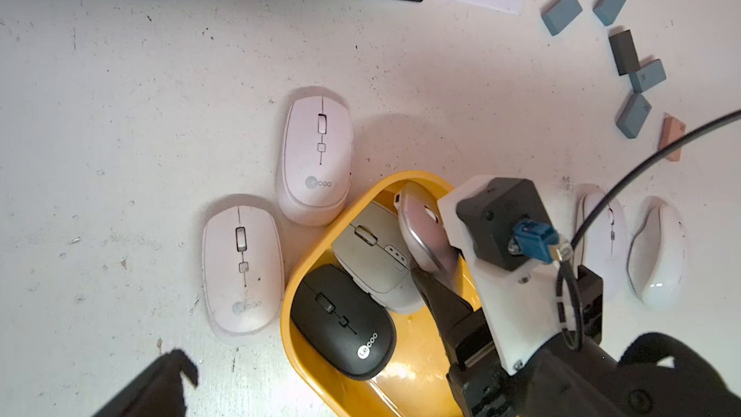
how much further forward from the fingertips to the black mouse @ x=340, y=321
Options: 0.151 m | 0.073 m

0.151 m

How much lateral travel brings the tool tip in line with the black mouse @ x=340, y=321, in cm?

Left 1.1 cm

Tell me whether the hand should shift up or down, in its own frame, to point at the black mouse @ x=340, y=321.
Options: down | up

down

